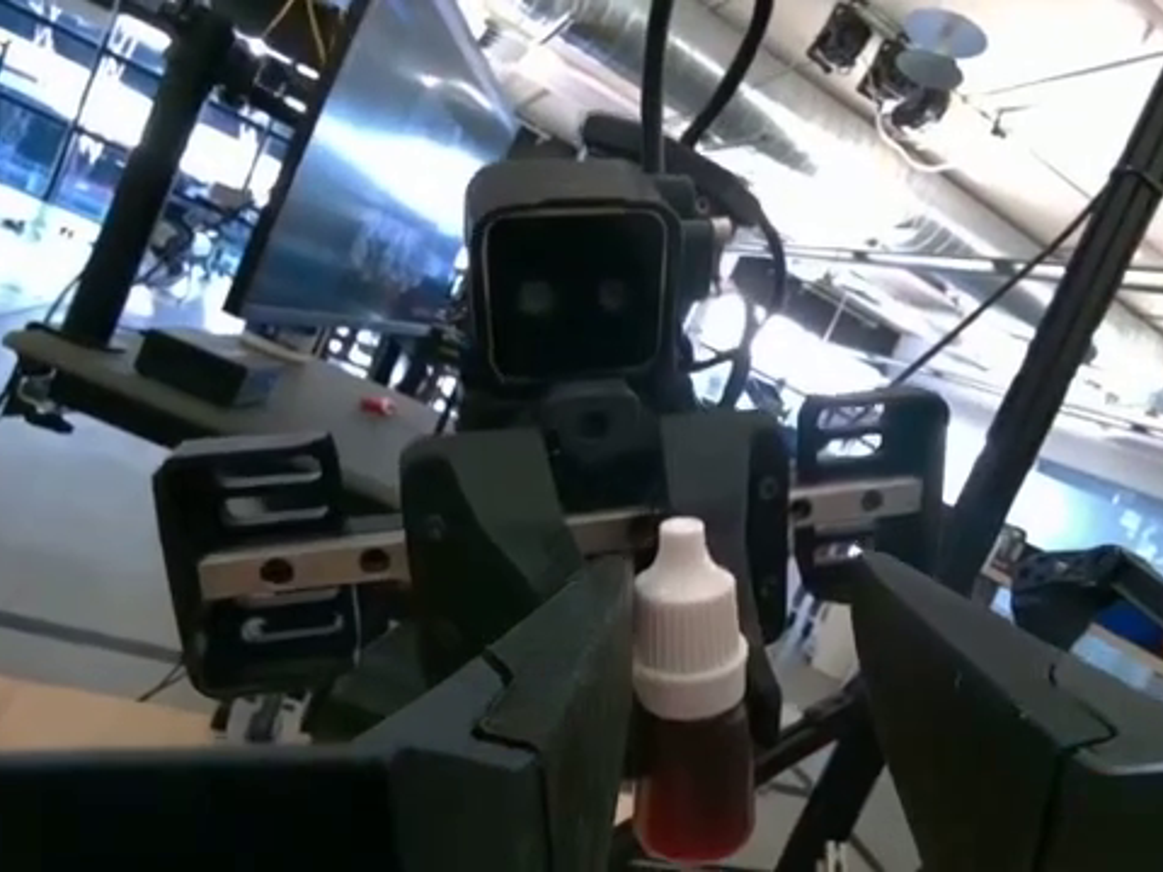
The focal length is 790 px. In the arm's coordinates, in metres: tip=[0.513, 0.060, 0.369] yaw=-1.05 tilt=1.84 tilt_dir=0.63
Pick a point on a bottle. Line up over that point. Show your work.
Bottle: at (686, 679)
Spot straight below the gripper: (713, 647)
Offset right in the image ≈ -0.002 m
Offset up in the image ≈ -0.004 m
Image right, in the arm's axes = (cos(yaw), sin(yaw)) = (cos(-1.05), sin(-1.05)) = (0.498, -0.867)
Image up, in the arm's axes = (-sin(yaw), cos(yaw)) = (0.867, 0.498)
Move = offset right * image right + offset up * image up = -0.002 * (0.498, -0.867) + (-0.004) * (0.867, 0.498) = (-0.004, 0.000) m
New position = tip + move = (0.513, 0.060) + (-0.004, 0.000) = (0.509, 0.060) m
Length of the move = sqrt((-0.004)^2 + 0.000^2) = 0.004 m
Lined up before moving (within 0.02 m)? 0.004 < 0.02, so yes
